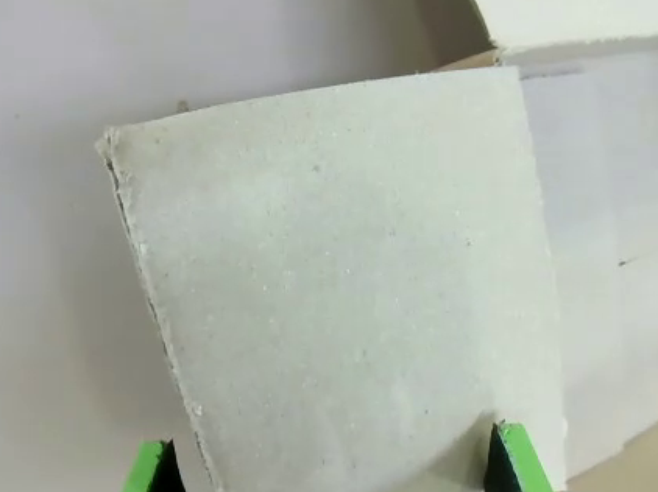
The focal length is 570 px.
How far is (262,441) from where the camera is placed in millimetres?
116

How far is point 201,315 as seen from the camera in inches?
4.31

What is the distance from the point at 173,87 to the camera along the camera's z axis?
22.9cm

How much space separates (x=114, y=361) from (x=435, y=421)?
15.8cm

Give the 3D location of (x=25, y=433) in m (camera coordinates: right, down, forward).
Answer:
(-0.140, 0.086, 0.226)

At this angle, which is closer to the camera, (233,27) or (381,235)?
(381,235)

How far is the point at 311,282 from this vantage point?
0.118 metres

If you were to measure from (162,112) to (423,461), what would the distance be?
17.4cm

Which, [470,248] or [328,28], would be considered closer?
[470,248]

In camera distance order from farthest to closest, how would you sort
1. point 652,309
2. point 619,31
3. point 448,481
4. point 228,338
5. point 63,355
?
point 652,309 → point 63,355 → point 619,31 → point 448,481 → point 228,338

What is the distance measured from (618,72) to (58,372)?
33.5cm

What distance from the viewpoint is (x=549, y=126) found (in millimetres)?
279

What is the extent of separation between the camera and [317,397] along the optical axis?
0.120 meters

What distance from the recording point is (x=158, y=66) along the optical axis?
226 mm

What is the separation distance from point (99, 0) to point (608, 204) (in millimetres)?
282

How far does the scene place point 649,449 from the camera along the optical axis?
0.312 m

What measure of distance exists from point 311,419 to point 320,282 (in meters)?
0.030

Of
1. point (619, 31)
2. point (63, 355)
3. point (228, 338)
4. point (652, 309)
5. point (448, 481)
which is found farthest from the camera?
point (652, 309)

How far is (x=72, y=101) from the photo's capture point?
0.217 metres

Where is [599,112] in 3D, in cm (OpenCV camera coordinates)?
(15.2, -7.6, 28.8)

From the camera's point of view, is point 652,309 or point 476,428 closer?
point 476,428

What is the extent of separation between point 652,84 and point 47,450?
39.0 centimetres

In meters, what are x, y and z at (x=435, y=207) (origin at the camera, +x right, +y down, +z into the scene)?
(0.025, -0.009, 0.133)
